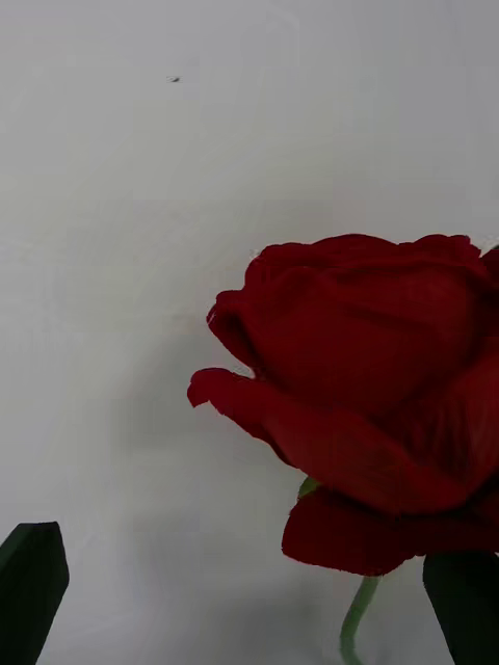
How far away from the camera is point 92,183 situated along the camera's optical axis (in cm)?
13.9

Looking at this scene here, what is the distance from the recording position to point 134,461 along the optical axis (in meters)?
0.14

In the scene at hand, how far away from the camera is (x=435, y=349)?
0.271 feet

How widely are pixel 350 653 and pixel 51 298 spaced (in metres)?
0.16

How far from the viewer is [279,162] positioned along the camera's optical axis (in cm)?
13.7

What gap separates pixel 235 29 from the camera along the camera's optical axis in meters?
0.14

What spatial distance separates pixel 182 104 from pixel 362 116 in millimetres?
61

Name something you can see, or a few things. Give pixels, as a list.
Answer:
- bloom (359, 395)

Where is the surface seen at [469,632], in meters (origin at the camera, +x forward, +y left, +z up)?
(0.084, -0.046, -0.062)

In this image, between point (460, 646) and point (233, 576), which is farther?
point (233, 576)

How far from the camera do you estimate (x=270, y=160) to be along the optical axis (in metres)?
0.14

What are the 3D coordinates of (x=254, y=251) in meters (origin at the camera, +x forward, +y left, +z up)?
(0.138, -0.002, 0.027)

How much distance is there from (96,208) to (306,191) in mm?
72

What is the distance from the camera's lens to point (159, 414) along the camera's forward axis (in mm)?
141

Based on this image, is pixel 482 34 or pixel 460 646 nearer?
pixel 460 646

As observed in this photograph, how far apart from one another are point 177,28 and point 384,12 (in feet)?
0.23

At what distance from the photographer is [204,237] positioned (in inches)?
5.46
